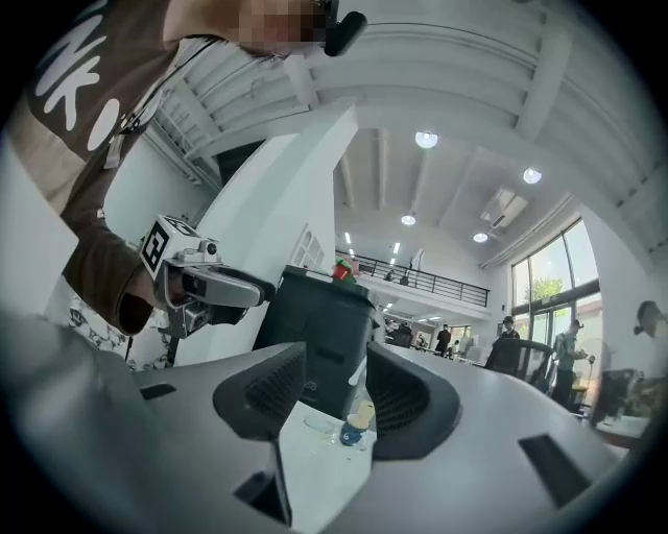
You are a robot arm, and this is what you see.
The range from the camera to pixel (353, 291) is 0.7 m.
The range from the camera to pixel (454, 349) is 5.3 m.
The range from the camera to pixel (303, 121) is 1.2 m.
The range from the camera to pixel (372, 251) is 7.1 m.
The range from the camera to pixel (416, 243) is 6.5 m.
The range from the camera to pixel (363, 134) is 4.2 m.
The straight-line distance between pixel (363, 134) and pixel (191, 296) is 6.0 m.
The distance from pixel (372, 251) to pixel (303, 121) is 6.3 m.
